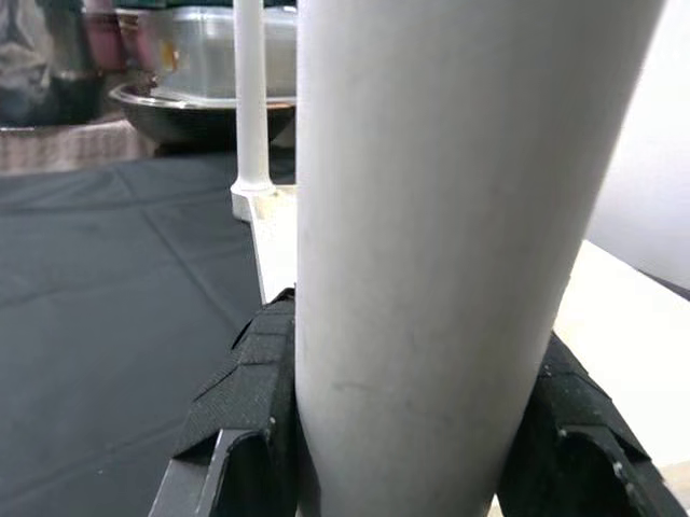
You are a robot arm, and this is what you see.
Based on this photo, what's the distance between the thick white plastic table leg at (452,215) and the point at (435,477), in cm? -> about 3.7 cm
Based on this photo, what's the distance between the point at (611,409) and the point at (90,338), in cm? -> about 34.1 cm
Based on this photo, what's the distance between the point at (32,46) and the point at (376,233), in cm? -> about 104.0 cm
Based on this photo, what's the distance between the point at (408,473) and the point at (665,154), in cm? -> about 54.9 cm
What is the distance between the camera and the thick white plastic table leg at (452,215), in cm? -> about 5.3 cm
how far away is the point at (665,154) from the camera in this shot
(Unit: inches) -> about 18.5 in
